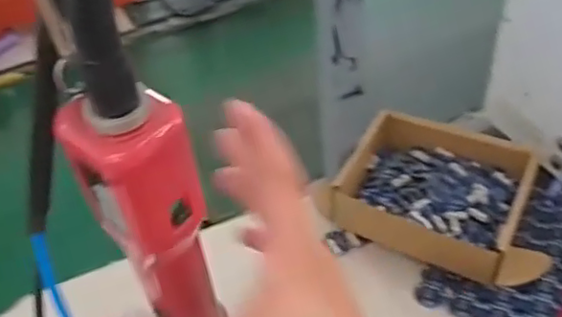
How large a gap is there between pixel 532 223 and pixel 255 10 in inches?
20.76

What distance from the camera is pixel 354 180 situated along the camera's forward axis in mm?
605

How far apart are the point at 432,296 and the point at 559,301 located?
0.107 meters

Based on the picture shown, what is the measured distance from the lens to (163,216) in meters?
0.219

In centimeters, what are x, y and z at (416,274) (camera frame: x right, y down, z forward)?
(12.5, 10.7, 56.5)

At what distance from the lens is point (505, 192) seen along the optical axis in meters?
0.588

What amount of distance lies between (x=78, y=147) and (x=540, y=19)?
0.495 meters

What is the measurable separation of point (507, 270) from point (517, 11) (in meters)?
0.244

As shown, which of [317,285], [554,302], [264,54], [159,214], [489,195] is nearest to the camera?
[159,214]

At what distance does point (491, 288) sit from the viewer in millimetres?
552

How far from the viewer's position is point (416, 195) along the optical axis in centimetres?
60.0

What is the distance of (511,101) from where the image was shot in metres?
0.642

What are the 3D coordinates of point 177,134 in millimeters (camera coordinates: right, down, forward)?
(-36, -8, 210)

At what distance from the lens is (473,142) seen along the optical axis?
622 mm

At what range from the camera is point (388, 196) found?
1.986 ft

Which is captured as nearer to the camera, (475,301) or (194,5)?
(475,301)

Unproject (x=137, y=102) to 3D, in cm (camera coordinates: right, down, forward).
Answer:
(-4.6, -1.8, 19.5)

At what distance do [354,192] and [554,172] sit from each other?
210 mm

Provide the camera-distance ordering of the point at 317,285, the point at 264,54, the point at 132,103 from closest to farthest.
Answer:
the point at 132,103 < the point at 317,285 < the point at 264,54

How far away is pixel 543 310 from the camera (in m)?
0.525

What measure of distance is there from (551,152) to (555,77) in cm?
8.1

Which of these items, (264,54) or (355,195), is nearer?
(355,195)

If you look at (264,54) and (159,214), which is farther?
(264,54)
